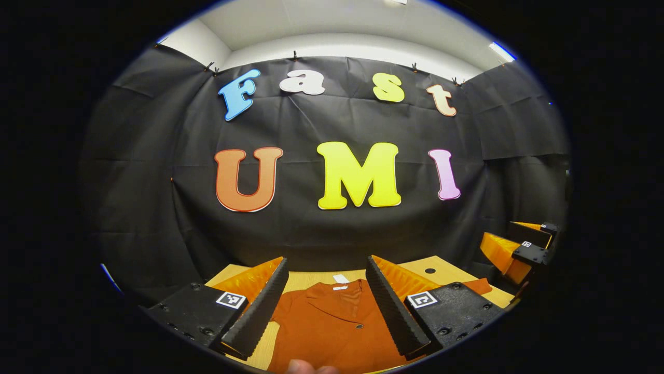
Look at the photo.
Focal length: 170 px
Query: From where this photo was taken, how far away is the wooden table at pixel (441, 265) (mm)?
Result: around 601 millimetres
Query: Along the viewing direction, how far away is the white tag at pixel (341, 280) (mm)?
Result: around 604 millimetres
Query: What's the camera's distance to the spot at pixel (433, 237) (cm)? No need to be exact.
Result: around 68 centimetres
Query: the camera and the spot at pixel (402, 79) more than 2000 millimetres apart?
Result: no
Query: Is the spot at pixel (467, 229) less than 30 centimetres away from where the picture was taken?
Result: no
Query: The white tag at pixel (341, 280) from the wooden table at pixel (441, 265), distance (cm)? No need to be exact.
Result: around 50 centimetres
